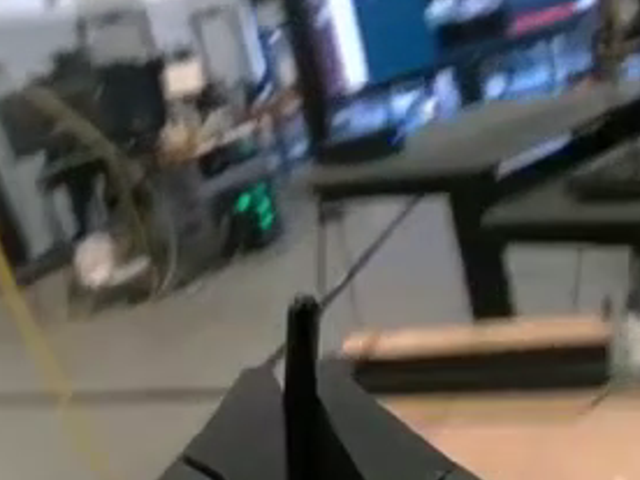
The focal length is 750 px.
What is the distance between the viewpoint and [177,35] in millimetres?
5037

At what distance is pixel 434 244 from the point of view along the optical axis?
3.70 m

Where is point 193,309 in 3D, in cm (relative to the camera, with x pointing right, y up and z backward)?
(-69.4, -37.7, -402.2)

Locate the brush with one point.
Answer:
(295,332)

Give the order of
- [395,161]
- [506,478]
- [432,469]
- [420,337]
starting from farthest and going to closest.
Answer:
[395,161] > [420,337] > [506,478] > [432,469]

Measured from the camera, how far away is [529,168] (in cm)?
121.7

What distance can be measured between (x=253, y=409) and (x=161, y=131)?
4.70m

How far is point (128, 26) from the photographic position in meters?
4.97

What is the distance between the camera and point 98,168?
175.22 inches

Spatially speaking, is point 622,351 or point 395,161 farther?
point 395,161

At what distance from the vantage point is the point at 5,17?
4.69 m

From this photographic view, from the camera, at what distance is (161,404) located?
2.90 meters

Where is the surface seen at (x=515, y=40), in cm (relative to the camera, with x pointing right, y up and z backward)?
(35.8, 37.1, -146.5)

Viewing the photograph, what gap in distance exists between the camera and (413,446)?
0.08 m

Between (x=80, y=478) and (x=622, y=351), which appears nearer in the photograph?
(x=622, y=351)

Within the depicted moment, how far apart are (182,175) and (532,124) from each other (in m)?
3.52

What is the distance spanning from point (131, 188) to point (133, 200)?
79 mm

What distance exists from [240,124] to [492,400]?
4.54 metres
